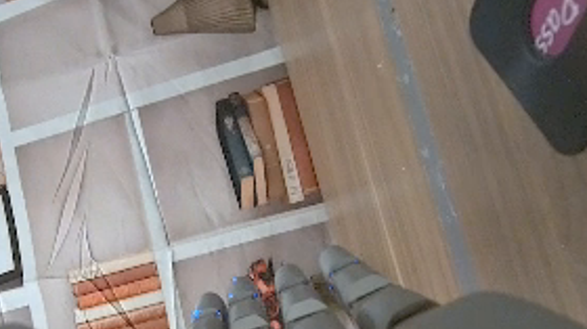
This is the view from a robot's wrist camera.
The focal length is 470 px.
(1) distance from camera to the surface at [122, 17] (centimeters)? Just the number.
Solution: 55.1
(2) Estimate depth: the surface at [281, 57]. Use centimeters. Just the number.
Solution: 55.5
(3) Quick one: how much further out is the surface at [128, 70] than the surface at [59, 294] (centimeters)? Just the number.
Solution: 7.4
